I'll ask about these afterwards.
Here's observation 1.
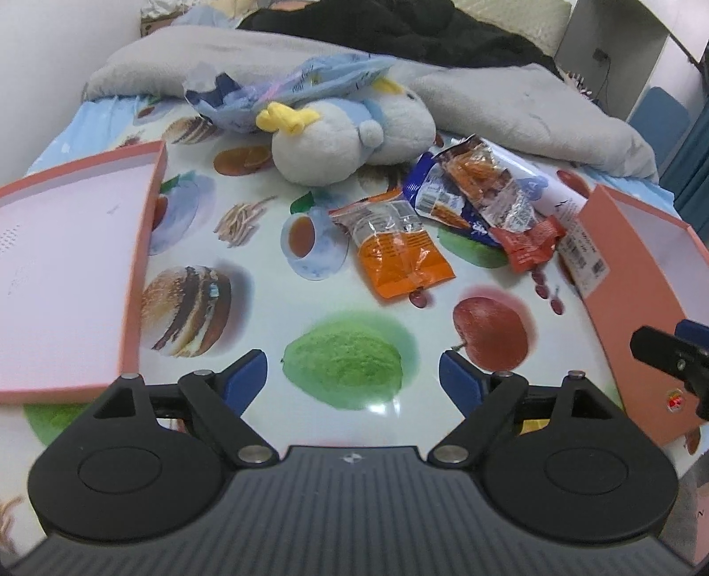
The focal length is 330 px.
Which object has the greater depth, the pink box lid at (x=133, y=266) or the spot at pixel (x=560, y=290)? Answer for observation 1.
The spot at pixel (x=560, y=290).
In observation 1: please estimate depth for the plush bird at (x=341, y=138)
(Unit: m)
0.310 meters.
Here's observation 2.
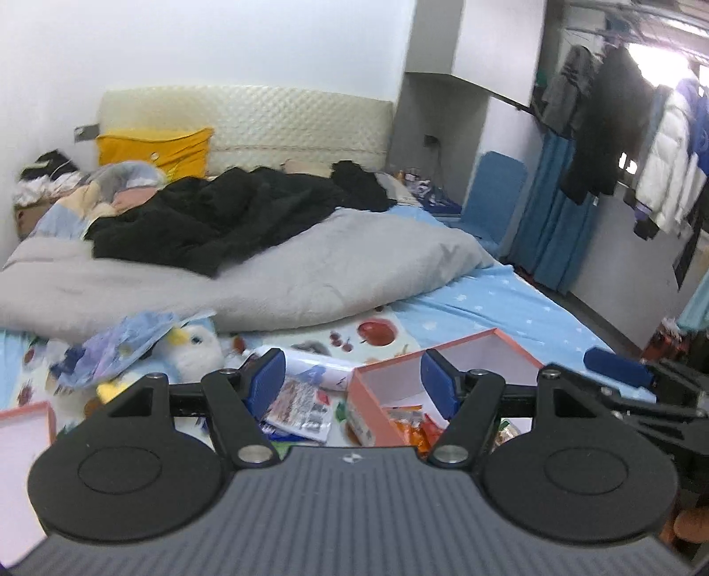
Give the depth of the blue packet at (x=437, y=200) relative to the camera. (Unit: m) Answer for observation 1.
0.368 meters.
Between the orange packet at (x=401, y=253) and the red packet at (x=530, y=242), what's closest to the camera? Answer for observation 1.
The orange packet.
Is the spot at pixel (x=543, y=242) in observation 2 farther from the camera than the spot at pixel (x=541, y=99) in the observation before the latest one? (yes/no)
Yes.
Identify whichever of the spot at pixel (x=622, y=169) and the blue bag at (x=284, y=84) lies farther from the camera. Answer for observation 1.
The spot at pixel (x=622, y=169).
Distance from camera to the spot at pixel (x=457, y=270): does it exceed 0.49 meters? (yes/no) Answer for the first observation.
No.
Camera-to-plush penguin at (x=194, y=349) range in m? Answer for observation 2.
0.480 meters.
